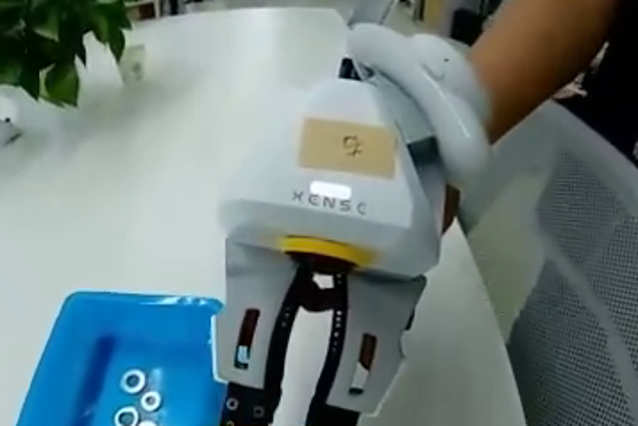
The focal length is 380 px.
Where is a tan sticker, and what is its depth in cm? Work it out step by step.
Position in the image: (345, 147)
Edge pixels: (300, 141), (394, 153)
Size in the image = sqrt((394 - 300)^2 + (153 - 141)^2) = 95 px
Physical size: about 2.4 cm
Depth = focal length * physical size / size in the image = 380 * 2.4 / 95 = 9.6 cm
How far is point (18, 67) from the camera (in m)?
0.393
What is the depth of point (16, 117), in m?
0.555
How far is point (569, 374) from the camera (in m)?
0.246
